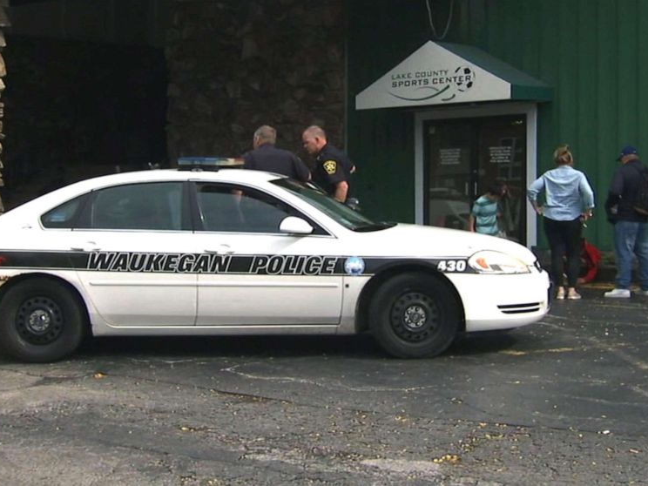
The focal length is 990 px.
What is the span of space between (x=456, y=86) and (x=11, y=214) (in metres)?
7.57

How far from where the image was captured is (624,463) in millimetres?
5009

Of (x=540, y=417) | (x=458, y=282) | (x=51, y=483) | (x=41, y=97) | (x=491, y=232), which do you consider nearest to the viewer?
(x=51, y=483)

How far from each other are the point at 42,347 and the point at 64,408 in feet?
4.73

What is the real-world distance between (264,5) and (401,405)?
1160cm

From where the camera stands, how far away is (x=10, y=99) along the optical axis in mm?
21566

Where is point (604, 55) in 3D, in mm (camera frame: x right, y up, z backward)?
(3775, 2523, -13397)

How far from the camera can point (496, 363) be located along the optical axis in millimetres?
7384

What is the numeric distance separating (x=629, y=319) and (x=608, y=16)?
551 cm

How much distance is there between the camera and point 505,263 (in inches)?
293

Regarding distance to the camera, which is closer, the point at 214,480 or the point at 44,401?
the point at 214,480

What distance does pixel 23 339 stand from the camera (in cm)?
754

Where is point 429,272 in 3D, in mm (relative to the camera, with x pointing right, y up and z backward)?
(788, -217, -7400)

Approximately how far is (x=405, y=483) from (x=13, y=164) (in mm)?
18703

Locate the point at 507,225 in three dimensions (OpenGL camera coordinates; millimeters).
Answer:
(2678, 261, -14536)

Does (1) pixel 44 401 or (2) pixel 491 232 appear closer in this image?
(1) pixel 44 401

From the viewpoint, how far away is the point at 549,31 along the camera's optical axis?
13.9m

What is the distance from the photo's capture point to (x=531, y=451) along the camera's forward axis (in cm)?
523

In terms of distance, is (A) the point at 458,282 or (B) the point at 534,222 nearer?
(A) the point at 458,282

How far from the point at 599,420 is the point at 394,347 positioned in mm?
1969

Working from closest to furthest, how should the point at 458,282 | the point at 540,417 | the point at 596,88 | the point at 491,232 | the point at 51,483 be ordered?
the point at 51,483 → the point at 540,417 → the point at 458,282 → the point at 491,232 → the point at 596,88

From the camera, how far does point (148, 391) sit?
21.9 ft

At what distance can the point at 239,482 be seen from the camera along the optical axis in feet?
15.7
